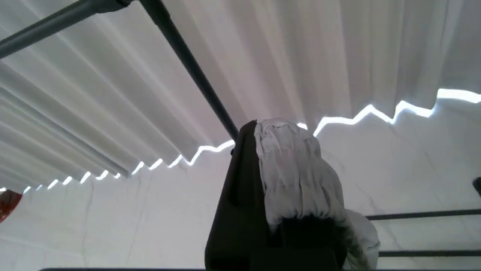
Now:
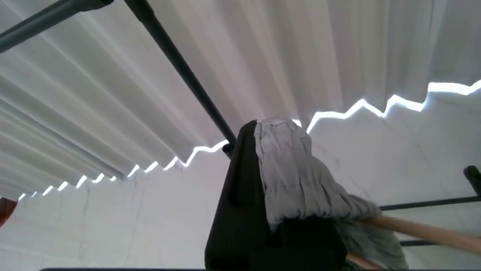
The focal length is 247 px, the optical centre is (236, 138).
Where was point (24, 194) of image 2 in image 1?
[29, 187]
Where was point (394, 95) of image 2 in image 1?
[402, 101]
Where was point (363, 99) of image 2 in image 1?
[371, 105]
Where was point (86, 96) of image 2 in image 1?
[93, 93]
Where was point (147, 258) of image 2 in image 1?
[149, 256]
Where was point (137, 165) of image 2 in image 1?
[141, 163]
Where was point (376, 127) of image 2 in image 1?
[383, 134]
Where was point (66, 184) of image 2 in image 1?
[70, 178]
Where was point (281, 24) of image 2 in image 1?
[292, 27]
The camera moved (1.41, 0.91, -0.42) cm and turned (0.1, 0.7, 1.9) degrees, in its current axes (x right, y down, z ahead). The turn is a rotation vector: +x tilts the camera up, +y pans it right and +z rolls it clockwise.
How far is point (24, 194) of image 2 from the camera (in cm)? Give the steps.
Same point in image 1: (29, 187)
Lens distortion: small
Without the rotation = (29, 187) rotated by (-0.1, -0.7, -1.9) degrees = (26, 195)
Disparity in x = 26 - 24 = 2 px, too small to triangulate
Estimated depth ≈ 224.7 cm
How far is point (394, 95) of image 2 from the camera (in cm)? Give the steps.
Same point in image 1: (402, 101)
Lens distortion: small
Without the rotation = (402, 101) rotated by (-0.1, -0.7, -1.9) degrees = (396, 96)
Disparity in x = 396 - 394 = 2 px, too small to triangulate
Estimated depth ≈ 126.4 cm
